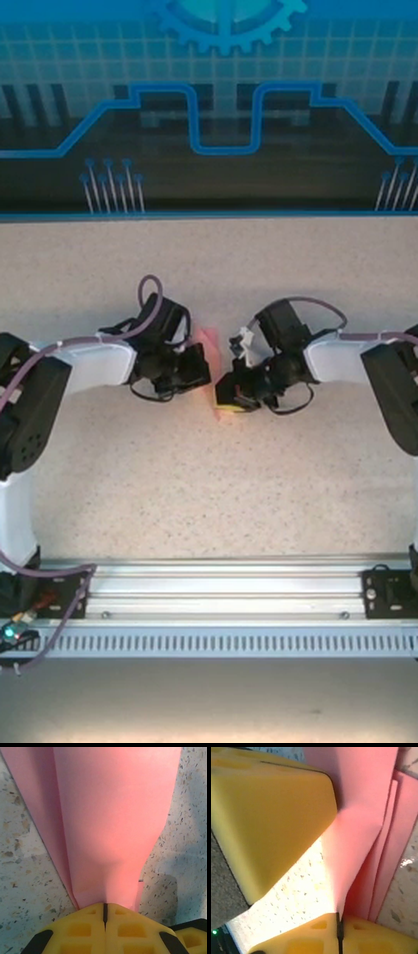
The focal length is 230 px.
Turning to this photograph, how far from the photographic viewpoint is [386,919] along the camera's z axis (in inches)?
2.99

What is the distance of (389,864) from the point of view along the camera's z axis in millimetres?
68

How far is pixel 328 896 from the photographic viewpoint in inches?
4.05

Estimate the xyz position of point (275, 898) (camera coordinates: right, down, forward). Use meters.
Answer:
(-0.026, 0.033, 0.163)

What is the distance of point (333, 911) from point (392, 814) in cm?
5.7

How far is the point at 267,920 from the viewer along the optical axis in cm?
19.9

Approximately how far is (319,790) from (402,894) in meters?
0.039

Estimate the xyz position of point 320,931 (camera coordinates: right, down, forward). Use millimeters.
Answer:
(2, 26, 76)

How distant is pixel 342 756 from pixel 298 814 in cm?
2.2

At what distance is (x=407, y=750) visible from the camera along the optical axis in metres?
0.052

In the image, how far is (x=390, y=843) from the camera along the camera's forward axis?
0.213 feet

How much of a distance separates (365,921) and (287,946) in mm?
28

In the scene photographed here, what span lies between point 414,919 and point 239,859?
0.051 meters

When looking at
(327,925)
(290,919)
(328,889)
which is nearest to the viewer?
(327,925)

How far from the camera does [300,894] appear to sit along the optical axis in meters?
0.128

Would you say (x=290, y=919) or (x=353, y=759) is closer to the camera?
(x=353, y=759)

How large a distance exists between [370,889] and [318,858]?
32 mm

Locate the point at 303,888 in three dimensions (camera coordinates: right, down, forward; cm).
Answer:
(-0.6, 2.0, 12.2)

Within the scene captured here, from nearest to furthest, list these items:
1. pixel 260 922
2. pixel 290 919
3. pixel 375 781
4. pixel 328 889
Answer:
pixel 375 781
pixel 328 889
pixel 290 919
pixel 260 922

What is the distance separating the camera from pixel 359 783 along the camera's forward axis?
0.214 ft

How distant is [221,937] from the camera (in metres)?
0.425

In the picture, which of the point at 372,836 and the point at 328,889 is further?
the point at 328,889

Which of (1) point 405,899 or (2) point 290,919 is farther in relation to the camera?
(2) point 290,919
